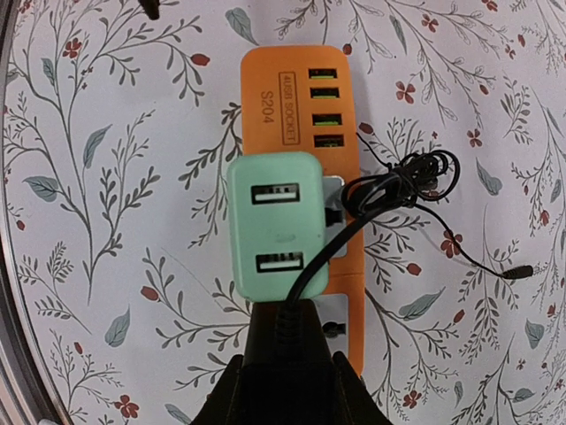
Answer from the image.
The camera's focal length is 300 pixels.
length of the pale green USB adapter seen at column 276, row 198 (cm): 4
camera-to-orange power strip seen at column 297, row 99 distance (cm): 12
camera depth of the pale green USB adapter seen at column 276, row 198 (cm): 8
